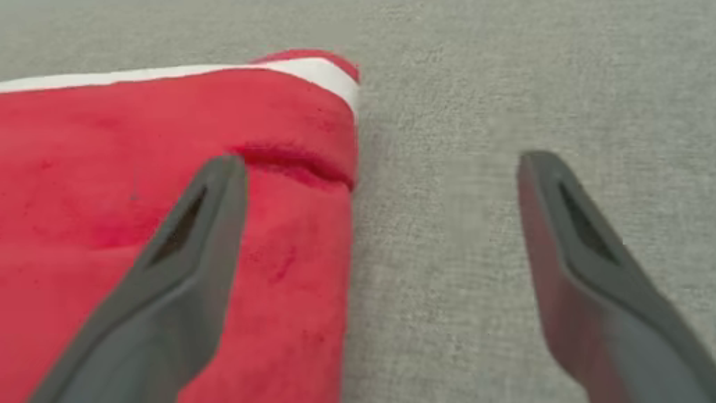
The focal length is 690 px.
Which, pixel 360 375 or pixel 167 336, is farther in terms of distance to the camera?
pixel 360 375

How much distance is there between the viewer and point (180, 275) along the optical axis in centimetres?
8.4

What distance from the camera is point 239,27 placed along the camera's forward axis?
32.7cm

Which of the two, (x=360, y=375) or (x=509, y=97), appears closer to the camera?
(x=360, y=375)

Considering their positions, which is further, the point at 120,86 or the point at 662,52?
the point at 662,52

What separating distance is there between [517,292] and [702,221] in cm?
5.5

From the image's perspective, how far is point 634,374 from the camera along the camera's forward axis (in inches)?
2.85

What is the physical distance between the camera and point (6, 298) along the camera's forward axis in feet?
0.492

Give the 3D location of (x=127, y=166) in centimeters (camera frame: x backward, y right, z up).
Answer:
(-18.1, -6.1, 0.9)

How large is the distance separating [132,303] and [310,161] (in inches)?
4.49

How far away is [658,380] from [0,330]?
12.7 cm

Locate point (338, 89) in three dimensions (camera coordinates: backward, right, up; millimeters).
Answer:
(-212, -6, 35)

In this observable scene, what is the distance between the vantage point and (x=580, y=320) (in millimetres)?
83

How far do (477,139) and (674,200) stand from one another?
0.207 ft

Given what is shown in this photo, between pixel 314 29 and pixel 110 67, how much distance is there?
3.88 inches

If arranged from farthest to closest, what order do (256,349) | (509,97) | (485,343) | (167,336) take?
(509,97), (485,343), (256,349), (167,336)

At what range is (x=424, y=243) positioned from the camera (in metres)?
0.200

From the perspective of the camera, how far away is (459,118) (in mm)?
238

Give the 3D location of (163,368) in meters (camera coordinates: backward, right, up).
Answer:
(-0.079, -0.022, -0.019)

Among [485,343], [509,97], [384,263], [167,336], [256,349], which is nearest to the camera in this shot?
[167,336]

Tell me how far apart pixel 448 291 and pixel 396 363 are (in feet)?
0.081

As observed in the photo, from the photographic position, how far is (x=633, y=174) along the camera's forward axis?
20.4cm

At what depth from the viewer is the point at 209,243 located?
0.295ft
